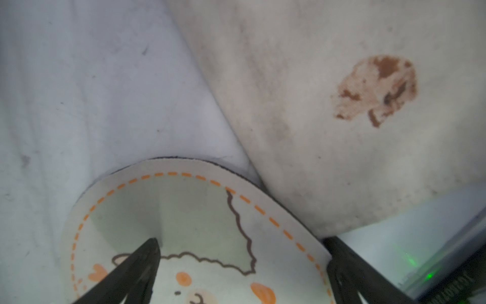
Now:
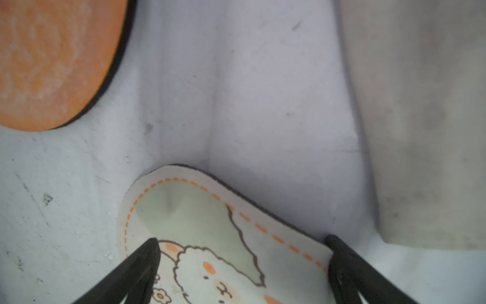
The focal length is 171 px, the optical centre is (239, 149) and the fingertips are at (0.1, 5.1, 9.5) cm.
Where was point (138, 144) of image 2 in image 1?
[17, 179]
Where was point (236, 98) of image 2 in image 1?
[106, 120]
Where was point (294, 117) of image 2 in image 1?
[164, 133]
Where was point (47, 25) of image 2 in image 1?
out of view
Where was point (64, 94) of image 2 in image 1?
out of view
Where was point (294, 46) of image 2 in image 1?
[148, 69]
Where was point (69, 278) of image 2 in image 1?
out of view
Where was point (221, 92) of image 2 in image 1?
[91, 116]
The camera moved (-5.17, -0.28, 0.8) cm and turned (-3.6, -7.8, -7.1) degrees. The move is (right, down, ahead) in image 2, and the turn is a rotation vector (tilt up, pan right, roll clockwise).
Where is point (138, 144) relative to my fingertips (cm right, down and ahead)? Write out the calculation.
In image 1: (17, 179)
Lens distortion: small
Without the rotation = (17, 179) rotated by (3.6, 7.8, 7.1) degrees = (70, 142)
Disparity in x = 70 - 138 = -68 px
Pixels from centre = 70 - 239 = -169 px
Depth = (focal length * move right - pixels from centre * move ahead) / disparity = (171 * (-5.17) - (-169) * 0.8) / (-68) = (-884.07 - (-135.2)) / (-68) = -748.87 / (-68) = 11.0 cm
Right of the camera = (x - centre x) * depth / focal length = (138 - 239) * 11.0 / 171 = -6.5 cm
Down from the camera = (y - centre y) * depth / focal length = (144 - 149) * 11.0 / 171 = -0.3 cm
Offset = (right, down, depth) - fingertips = (-6.5, -0.3, 11.0) - (0.1, 5.1, 9.5) = (-6.6, -5.4, 1.5) cm
Is that point where the fingertips would close? no
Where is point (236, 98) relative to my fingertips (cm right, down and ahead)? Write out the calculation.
In image 1: (106, 120)
Lens distortion: small
Without the rotation = (106, 120) rotated by (3.6, 7.8, 7.1) degrees = (143, 98)
Disparity in x = 143 - 236 = -93 px
Pixels from centre = 143 - 239 = -96 px
Depth = (focal length * move right - pixels from centre * move ahead) / disparity = (171 * (-5.17) - (-96) * 0.8) / (-93) = (-884.07 - (-76.8)) / (-93) = -807.27 / (-93) = 8.7 cm
Right of the camera: about -0.2 cm
Down from the camera: about -2.4 cm
Offset = (right, down, depth) - fingertips = (-0.2, -2.4, 8.7) - (0.1, 5.1, 9.5) = (-0.3, -7.5, -0.8) cm
Is that point where the fingertips would close? no
